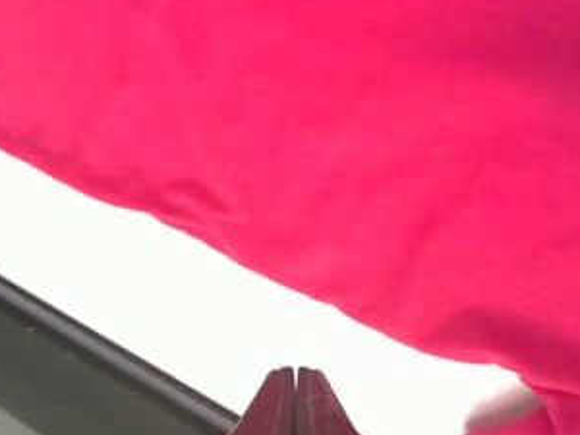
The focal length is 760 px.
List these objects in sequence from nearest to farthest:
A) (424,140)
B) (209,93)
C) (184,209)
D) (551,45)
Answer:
1. (551,45)
2. (424,140)
3. (209,93)
4. (184,209)

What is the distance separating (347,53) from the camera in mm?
290

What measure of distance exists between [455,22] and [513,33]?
0.020 m

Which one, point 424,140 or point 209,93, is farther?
point 209,93

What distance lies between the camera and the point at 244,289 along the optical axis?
39.0 centimetres

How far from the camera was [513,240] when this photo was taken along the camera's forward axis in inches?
11.45

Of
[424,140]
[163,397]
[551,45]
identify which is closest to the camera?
[551,45]

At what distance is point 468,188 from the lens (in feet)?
0.953

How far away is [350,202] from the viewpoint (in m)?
0.319

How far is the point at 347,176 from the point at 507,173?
0.218ft

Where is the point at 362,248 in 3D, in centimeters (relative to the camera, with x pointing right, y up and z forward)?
(3.1, -1.3, 32.7)

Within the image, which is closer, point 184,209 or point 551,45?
point 551,45

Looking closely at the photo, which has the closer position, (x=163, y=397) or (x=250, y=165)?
(x=250, y=165)

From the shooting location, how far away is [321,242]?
338 millimetres

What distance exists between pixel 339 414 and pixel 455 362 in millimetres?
233

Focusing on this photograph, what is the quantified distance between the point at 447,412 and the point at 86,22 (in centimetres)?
24.5

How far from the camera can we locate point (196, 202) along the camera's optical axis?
1.207ft

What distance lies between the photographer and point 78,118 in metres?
0.386

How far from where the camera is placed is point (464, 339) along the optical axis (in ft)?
1.054

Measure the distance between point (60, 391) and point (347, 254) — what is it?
0.308m

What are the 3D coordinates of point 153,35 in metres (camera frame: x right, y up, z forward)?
(-0.058, 0.077, 0.331)

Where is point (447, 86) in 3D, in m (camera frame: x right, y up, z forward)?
(0.056, 0.047, 0.276)

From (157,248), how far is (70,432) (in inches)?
9.39
